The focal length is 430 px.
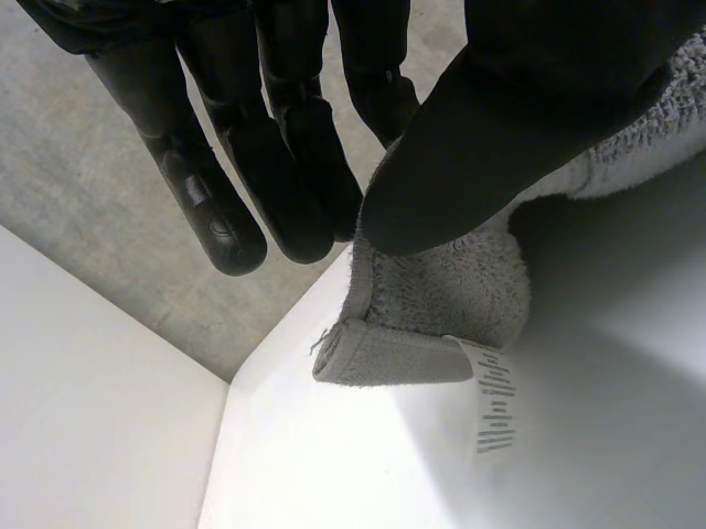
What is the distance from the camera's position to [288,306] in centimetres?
66.9

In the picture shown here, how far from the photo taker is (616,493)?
0.145 metres

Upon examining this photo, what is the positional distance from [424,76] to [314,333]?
1.304 ft

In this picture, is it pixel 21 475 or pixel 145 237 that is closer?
pixel 21 475

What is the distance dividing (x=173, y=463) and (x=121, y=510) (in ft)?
0.276

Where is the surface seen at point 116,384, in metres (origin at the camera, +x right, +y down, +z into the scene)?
(-0.275, 0.134, 0.497)

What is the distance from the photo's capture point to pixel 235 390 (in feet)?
1.999

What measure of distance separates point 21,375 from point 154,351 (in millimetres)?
191

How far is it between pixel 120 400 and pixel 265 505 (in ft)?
0.810

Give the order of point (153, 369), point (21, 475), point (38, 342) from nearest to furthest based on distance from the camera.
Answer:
1. point (21, 475)
2. point (38, 342)
3. point (153, 369)

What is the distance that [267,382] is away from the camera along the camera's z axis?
20.25 inches

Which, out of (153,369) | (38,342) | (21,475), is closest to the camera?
(21,475)

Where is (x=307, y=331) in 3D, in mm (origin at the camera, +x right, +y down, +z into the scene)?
(-57, 77, 530)

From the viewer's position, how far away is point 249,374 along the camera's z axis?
60.1 centimetres

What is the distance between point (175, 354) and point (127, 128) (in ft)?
1.056

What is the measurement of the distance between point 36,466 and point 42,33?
50.4cm

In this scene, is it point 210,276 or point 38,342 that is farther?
point 210,276

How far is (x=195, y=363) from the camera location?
65.1cm

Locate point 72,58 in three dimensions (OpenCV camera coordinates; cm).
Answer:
(-35.7, -26.6, 54.3)

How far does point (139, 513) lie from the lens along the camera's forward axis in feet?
1.263

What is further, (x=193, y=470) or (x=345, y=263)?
(x=345, y=263)

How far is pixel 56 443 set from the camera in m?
0.386

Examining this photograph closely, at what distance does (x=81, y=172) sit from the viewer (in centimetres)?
57.9
